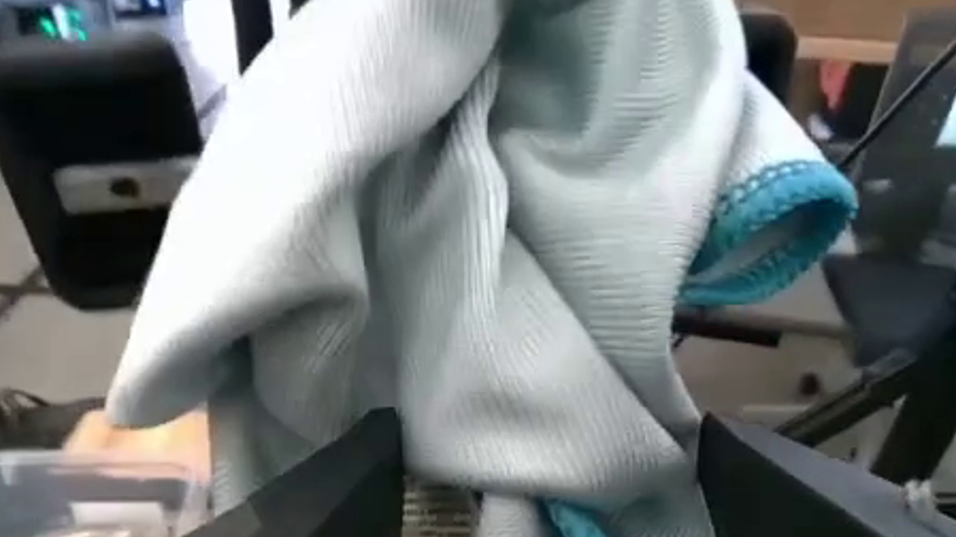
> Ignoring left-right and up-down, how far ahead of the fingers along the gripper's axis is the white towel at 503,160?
Around 1.2 cm to go.
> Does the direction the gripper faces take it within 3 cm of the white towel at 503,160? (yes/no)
no
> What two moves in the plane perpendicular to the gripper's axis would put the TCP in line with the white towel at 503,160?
The gripper should go 0.9 cm to the left and 4.5 cm up.
